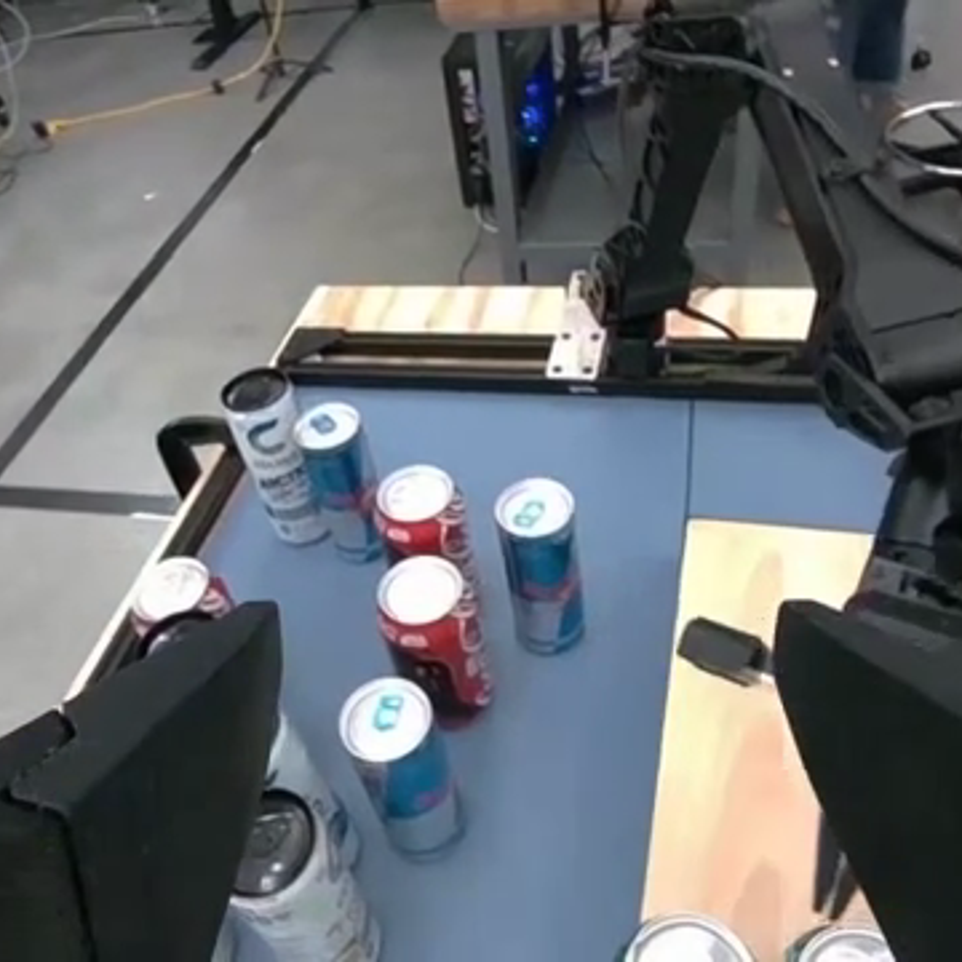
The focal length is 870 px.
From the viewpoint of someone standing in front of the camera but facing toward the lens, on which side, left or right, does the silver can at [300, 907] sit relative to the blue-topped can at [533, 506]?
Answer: right
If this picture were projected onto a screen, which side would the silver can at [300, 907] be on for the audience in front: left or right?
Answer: left
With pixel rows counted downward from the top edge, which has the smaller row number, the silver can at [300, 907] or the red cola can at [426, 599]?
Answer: the red cola can
